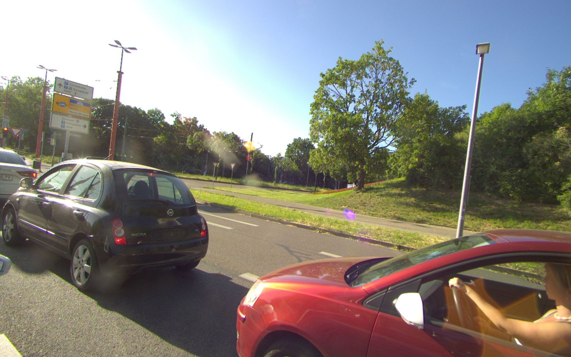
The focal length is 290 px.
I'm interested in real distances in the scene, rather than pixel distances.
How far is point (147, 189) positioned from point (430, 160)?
64.3 feet

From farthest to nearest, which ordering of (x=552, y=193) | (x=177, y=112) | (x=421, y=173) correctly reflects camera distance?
(x=177, y=112)
(x=421, y=173)
(x=552, y=193)

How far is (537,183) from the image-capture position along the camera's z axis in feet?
54.2

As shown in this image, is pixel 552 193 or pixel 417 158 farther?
pixel 417 158

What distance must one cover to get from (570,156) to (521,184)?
2482mm

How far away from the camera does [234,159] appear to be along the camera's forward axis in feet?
248

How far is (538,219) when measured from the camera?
1470 centimetres

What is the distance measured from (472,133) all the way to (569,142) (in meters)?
11.9

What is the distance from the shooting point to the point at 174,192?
4.20 meters

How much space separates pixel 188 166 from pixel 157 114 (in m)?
15.0

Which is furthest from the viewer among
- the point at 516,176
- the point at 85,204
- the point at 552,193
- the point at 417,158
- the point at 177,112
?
the point at 177,112

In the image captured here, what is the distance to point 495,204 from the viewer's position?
55.3 ft

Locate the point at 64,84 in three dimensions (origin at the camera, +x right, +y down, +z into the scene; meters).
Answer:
(-14.88, -6.55, 19.64)

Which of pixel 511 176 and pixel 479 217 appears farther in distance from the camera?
pixel 511 176

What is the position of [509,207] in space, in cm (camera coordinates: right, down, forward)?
(1239, 111, 1631)

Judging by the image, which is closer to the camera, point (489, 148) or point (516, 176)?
point (516, 176)

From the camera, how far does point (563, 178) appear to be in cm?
1540

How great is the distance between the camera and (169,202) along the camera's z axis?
4005 millimetres

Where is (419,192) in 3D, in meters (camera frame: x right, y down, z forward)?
(9.28, 0.38, 20.50)

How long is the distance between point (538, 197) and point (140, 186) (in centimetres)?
2014

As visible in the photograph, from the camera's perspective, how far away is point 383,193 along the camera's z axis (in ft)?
71.9

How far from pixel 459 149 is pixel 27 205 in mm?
22183

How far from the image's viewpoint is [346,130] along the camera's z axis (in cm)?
1947
